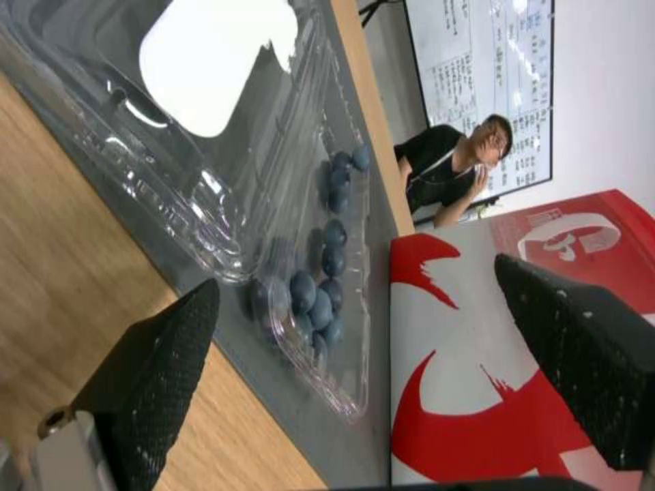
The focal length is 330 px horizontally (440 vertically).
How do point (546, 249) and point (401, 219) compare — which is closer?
point (546, 249)

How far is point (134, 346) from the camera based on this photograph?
0.269 feet

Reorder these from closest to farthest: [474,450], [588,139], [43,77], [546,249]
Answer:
[43,77] < [474,450] < [546,249] < [588,139]

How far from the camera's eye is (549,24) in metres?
2.285

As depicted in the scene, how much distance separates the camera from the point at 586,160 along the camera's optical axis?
2809 mm

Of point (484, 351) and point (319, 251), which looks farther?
point (484, 351)

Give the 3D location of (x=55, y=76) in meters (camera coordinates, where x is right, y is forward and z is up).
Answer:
(-0.079, 0.096, 0.038)

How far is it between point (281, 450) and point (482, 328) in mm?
260

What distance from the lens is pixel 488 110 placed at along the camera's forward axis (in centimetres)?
264.6

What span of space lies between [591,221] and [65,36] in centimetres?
45.8

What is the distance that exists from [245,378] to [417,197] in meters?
2.019

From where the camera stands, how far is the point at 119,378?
7.3cm

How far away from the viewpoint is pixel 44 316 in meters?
0.085

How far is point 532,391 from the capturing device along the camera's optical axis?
29.9cm

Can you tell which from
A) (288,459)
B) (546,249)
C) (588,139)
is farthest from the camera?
(588,139)

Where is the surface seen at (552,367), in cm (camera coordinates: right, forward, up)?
(6.2, 9.2, -2.5)

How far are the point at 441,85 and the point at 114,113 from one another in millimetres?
2806

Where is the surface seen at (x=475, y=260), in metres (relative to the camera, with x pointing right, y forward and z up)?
(0.183, 0.408, -0.011)

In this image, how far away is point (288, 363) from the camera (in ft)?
0.608

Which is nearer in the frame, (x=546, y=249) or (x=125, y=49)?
(x=125, y=49)

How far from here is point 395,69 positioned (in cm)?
282.4

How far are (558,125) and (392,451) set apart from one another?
3.102 metres

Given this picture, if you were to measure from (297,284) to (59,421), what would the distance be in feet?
0.389
